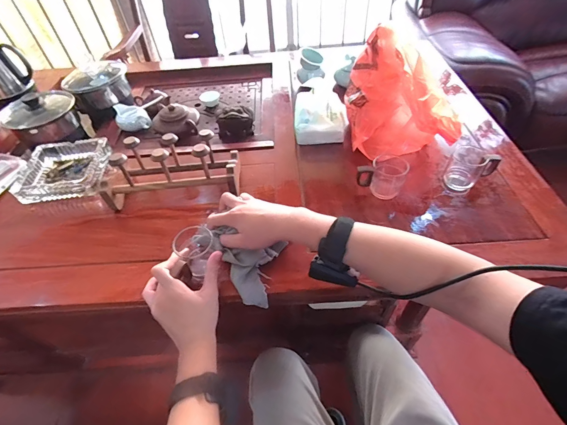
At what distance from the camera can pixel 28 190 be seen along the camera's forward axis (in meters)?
0.589

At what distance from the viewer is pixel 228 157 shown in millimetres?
633

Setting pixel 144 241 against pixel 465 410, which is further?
pixel 465 410

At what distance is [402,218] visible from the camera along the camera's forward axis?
0.556 m

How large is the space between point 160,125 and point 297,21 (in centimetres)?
180.9

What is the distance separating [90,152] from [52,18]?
169.1 centimetres

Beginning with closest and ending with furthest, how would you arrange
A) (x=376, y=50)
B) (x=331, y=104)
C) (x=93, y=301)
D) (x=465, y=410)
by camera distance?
(x=93, y=301)
(x=376, y=50)
(x=331, y=104)
(x=465, y=410)

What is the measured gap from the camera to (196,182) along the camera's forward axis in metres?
0.580

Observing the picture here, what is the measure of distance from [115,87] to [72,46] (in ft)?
4.843

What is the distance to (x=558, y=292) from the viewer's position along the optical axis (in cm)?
28.5

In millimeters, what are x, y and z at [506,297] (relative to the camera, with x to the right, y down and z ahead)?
(213, 81, 302)

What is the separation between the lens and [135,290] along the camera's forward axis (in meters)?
0.484

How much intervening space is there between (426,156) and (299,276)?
38.2 cm

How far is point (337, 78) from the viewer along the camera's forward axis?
845 mm

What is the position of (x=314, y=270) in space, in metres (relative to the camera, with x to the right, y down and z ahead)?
(0.045, 0.084, 0.457)

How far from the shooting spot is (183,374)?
401 millimetres

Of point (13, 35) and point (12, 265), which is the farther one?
point (13, 35)

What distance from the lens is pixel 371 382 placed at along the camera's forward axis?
2.067ft

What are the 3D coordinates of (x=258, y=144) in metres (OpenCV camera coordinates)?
(-0.055, -0.153, 0.710)

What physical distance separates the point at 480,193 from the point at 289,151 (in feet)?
1.231

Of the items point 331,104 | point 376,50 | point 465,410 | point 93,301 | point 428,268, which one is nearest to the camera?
point 428,268

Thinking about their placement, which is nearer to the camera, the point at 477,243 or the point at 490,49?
the point at 477,243

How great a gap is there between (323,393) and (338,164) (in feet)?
2.317
